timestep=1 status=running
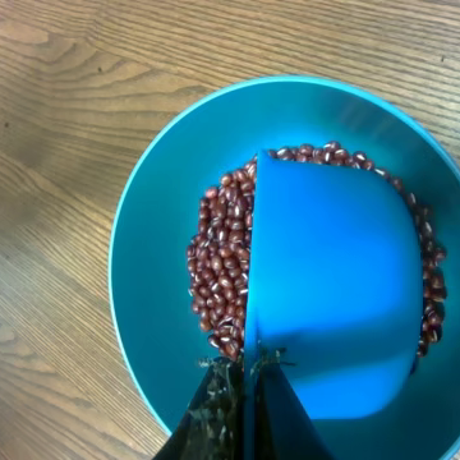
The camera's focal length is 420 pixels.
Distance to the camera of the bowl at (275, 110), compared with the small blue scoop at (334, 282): farther.
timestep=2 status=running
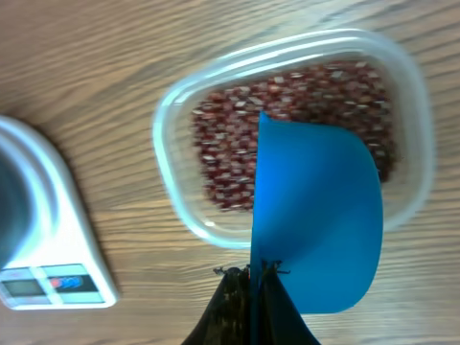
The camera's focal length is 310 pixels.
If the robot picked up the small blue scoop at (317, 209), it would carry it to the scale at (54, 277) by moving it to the left in the frame.
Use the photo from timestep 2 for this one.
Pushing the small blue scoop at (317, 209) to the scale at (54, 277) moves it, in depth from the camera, farther
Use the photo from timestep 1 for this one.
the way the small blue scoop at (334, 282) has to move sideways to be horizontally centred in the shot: left.
